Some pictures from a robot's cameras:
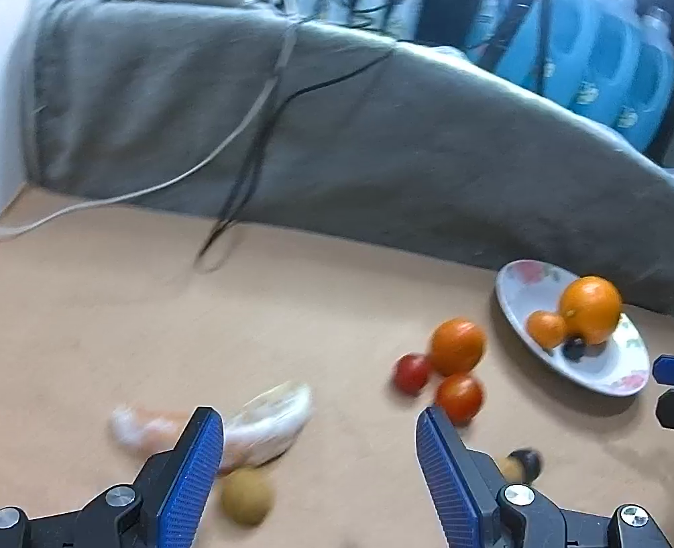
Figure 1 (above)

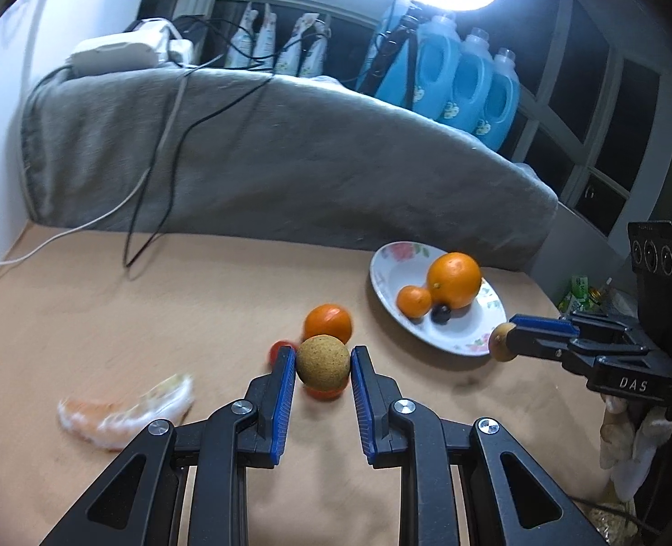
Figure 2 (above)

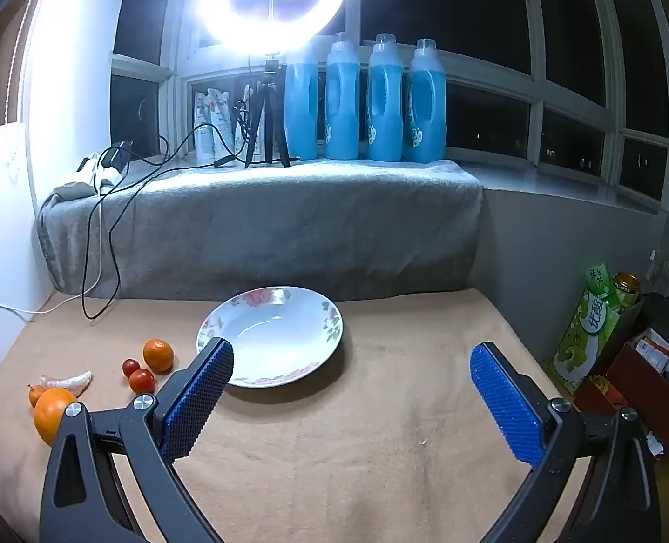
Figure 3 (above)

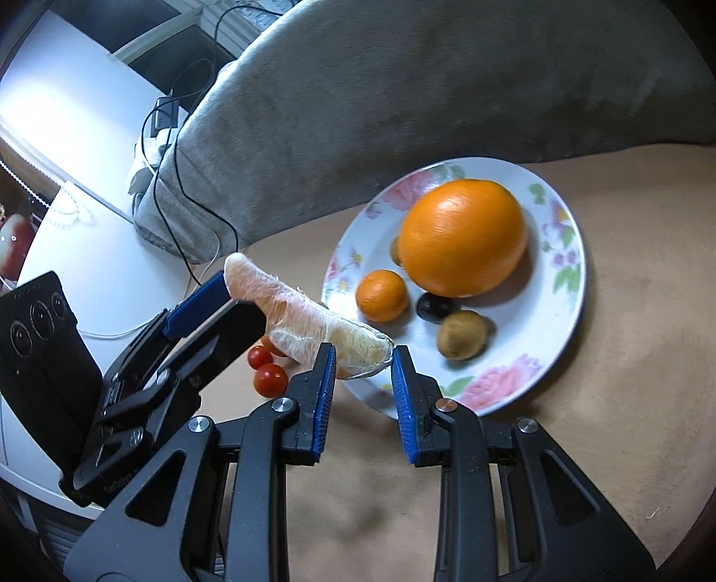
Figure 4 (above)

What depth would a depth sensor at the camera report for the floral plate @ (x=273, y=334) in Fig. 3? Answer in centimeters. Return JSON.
{"value_cm": 36.0}
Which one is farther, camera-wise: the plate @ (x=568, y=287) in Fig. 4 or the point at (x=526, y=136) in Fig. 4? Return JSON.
{"value": "point at (x=526, y=136) in Fig. 4"}
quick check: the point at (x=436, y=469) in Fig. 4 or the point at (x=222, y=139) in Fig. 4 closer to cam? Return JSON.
{"value": "point at (x=436, y=469) in Fig. 4"}
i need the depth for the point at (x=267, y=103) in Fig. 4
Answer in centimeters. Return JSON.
{"value_cm": 17.7}
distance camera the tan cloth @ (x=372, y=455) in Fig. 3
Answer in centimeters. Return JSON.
{"value_cm": 21.3}
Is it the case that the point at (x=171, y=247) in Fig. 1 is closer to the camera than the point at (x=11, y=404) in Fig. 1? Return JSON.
{"value": false}
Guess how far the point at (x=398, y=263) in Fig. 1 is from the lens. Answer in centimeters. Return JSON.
{"value_cm": 38.8}
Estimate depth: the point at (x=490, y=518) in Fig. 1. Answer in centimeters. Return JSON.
{"value_cm": 6.6}
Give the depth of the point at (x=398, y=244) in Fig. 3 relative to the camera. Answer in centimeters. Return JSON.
{"value_cm": 39.9}
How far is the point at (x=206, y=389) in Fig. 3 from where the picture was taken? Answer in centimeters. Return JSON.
{"value_cm": 8.7}
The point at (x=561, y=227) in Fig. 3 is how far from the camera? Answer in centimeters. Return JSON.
{"value_cm": 40.2}
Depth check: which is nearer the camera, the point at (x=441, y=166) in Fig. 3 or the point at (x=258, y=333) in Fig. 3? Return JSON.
{"value": "point at (x=258, y=333) in Fig. 3"}
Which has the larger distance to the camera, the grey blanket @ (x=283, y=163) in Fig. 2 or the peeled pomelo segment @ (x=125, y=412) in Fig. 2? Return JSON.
{"value": "grey blanket"}
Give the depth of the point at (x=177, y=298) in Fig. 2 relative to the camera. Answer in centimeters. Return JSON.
{"value_cm": 22.2}
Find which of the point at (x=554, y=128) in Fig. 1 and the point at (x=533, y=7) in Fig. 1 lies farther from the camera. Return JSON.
{"value": "point at (x=533, y=7) in Fig. 1"}
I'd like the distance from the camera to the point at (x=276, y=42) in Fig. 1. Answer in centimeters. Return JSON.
{"value_cm": 28.6}
